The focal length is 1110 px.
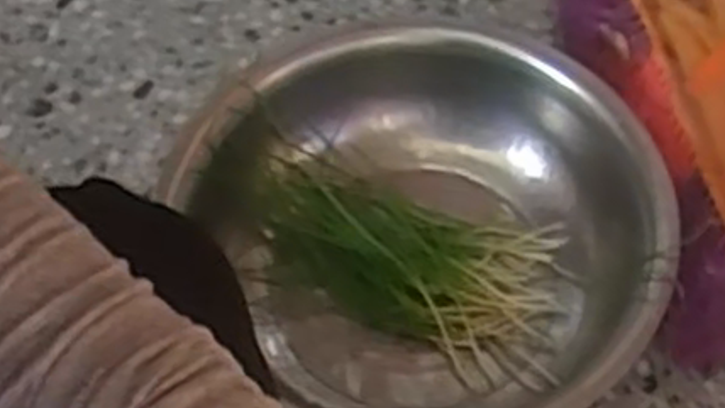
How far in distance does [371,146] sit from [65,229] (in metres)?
0.55

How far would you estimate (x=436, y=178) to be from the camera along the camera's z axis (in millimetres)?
852

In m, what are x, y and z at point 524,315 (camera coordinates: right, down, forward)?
(0.115, 0.079, 0.784)

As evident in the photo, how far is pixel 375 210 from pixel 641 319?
0.766 feet

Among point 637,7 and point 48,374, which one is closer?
point 48,374

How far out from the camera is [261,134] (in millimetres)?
810

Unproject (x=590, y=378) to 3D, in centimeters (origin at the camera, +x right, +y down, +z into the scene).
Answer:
(13.7, 10.5, 66.3)

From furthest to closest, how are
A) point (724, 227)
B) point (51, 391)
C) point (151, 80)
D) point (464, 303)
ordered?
1. point (151, 80)
2. point (464, 303)
3. point (724, 227)
4. point (51, 391)

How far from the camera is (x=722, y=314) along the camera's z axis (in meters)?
0.74

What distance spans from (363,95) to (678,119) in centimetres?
23.1

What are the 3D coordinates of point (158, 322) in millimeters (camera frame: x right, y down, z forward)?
(-55, 32, 302)

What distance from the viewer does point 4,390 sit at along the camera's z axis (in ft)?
0.93

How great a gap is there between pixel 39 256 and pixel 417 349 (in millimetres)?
519

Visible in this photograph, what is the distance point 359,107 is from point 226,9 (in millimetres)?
193

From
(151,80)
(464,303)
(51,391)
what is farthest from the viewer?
(151,80)

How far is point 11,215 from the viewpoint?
0.993 ft

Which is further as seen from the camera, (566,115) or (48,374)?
(566,115)

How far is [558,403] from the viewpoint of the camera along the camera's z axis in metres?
0.66

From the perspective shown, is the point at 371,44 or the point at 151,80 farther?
the point at 151,80

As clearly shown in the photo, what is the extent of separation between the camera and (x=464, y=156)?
0.84m

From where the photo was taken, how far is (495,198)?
83.9cm

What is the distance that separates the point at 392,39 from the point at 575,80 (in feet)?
0.45

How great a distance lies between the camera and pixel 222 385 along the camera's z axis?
28.9cm
